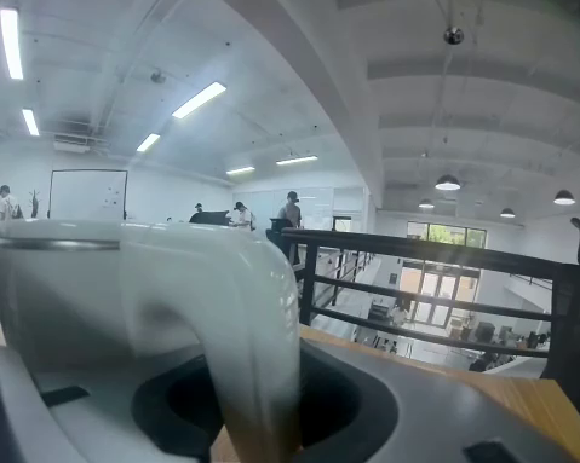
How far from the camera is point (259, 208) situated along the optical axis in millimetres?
6612

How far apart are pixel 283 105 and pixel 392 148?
3.011 meters

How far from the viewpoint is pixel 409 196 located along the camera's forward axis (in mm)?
5909

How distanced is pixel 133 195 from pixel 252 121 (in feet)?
13.555

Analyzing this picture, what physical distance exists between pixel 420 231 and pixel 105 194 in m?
8.313

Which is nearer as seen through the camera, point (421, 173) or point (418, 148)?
point (418, 148)

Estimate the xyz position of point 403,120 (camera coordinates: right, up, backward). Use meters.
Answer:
(2.520, 2.466, -3.434)

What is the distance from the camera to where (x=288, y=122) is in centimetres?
431.1

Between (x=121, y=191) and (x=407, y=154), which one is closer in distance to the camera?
(x=121, y=191)

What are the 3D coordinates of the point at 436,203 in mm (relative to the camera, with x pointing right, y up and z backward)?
(4968, 1019, -5395)

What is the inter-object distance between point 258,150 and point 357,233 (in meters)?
5.801

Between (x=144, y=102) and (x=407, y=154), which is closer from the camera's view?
(x=144, y=102)

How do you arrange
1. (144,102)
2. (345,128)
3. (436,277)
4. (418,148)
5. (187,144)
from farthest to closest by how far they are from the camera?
(436,277) > (187,144) > (418,148) > (144,102) > (345,128)

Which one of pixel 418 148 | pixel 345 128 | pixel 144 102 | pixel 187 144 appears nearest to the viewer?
pixel 345 128

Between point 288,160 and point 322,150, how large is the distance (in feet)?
3.970

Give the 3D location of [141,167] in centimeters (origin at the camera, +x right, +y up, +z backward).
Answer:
(-458.8, 213.3, -454.2)

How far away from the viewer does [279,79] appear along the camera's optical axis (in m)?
2.822

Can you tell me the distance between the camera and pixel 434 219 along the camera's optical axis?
5.642 meters

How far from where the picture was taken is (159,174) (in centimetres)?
505.2

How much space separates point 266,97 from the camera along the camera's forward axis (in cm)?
333.6

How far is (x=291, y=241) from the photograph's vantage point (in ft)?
3.224

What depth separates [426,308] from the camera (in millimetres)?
6017

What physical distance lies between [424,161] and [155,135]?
6.841m
